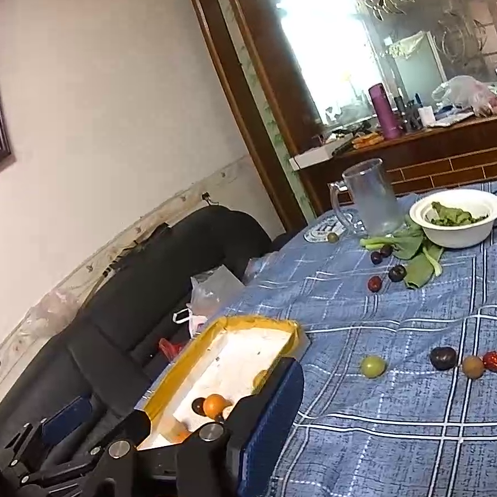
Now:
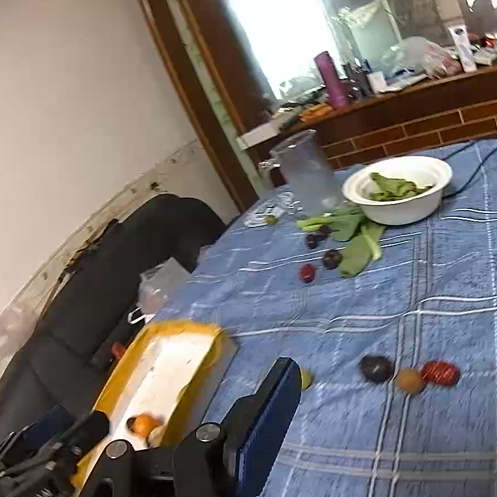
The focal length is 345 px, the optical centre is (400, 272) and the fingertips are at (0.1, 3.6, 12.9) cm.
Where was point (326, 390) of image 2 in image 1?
[399, 375]
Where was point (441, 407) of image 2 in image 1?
out of view
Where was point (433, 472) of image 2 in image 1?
[493, 435]
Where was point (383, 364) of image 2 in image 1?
[450, 354]
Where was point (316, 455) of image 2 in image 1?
[391, 425]
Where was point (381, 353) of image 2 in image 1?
[448, 346]
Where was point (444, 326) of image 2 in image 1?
out of view
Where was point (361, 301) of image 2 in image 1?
[427, 307]
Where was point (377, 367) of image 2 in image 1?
[445, 357]
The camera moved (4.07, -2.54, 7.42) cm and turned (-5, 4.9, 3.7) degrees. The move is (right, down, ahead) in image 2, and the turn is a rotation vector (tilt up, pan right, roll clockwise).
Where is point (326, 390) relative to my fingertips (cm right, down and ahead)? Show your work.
In image 1: (399, 375)
Lens distortion: too large to triangulate
Depth by eye ≈ 29.2 cm
Right of the camera ≈ -6.7 cm
Down from the camera ≈ 10.6 cm
Offset = (right, down, depth) - fingertips = (-6.7, 10.6, 29.2) - (0.1, 3.6, 12.9) = (-6.8, 7.0, 16.3) cm
Between the fingers? no
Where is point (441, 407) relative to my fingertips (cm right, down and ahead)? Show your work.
In image 1: out of view, so can't triangulate
Depth by eye ≈ 24.7 cm
Right of the camera ≈ 3.1 cm
Down from the camera ≈ 10.3 cm
Offset = (right, down, depth) - fingertips = (3.1, 10.3, 24.7) - (0.1, 3.6, 12.9) = (3.0, 6.7, 11.8) cm
Between the fingers? no
